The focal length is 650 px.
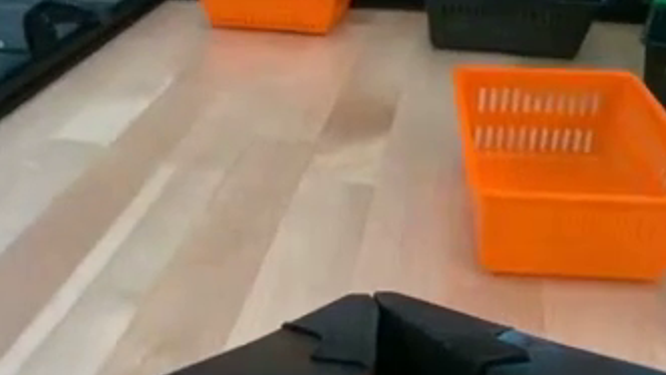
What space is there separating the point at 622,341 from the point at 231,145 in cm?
28.2

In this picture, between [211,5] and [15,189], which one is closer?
[15,189]

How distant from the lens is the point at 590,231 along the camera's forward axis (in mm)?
312

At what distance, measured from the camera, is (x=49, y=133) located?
0.476 m

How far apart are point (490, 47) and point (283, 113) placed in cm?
22.0

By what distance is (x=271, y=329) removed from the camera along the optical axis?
302 millimetres

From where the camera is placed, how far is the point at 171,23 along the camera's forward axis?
0.705 m

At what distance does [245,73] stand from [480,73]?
0.232 meters

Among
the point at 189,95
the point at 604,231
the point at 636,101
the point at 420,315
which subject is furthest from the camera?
the point at 189,95

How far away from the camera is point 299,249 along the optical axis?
0.356m

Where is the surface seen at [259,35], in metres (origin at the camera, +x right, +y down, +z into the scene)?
(-0.075, -0.155, 0.669)

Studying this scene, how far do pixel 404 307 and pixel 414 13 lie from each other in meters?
0.674

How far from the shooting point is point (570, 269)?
33.0 centimetres

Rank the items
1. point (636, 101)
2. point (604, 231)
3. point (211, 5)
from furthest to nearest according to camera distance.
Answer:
1. point (211, 5)
2. point (636, 101)
3. point (604, 231)

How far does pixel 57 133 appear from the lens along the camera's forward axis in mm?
477

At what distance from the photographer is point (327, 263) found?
0.345m

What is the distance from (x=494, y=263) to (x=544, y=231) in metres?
0.031

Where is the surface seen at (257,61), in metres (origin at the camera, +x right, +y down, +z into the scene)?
(-0.070, -0.117, 0.607)

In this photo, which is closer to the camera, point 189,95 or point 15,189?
point 15,189

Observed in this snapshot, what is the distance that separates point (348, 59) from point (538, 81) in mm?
221

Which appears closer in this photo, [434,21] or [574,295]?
[574,295]

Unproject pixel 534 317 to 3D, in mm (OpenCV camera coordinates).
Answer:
(96, 62, 310)

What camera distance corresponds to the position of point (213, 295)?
322 millimetres
